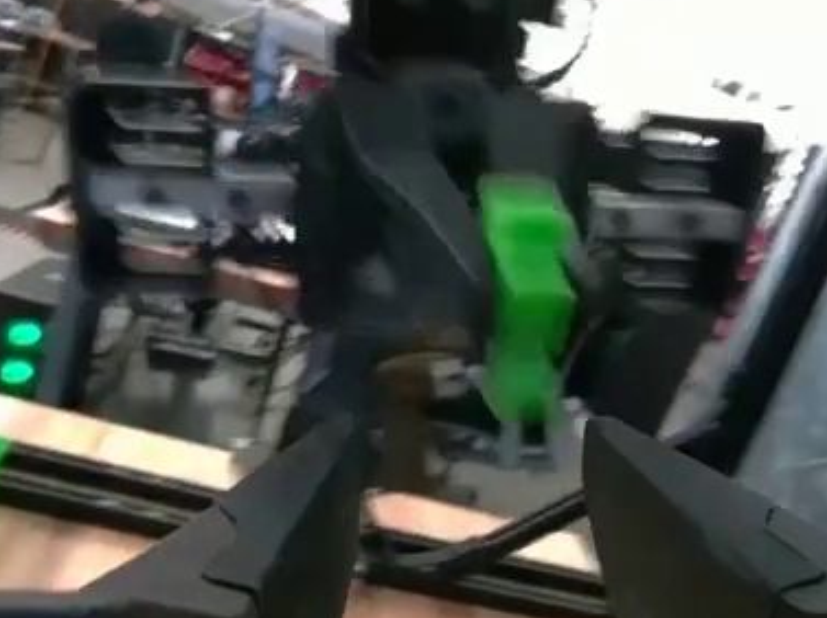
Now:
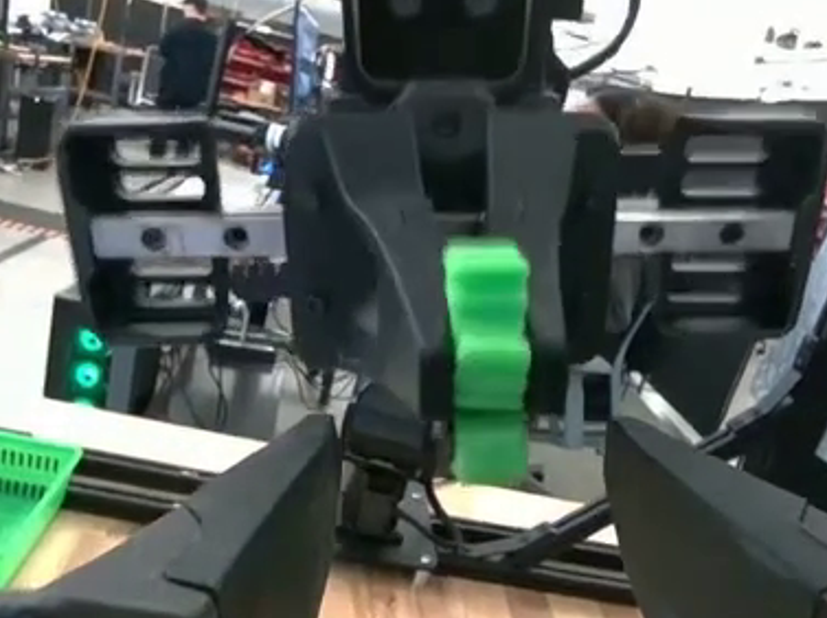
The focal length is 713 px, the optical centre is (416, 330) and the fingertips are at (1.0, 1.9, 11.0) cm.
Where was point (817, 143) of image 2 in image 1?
[757, 149]
